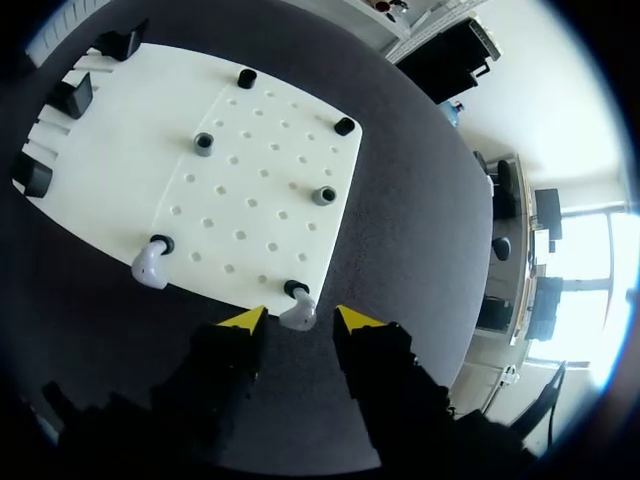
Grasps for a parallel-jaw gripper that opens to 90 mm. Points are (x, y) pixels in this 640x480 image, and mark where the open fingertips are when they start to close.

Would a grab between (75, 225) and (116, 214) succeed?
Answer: No

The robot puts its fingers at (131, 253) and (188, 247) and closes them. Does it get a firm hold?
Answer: Yes

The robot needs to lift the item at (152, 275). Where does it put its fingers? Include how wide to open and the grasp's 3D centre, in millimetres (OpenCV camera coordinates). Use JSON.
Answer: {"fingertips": [[129, 256], [191, 257]], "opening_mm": 37, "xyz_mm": [-76, 13, 90]}

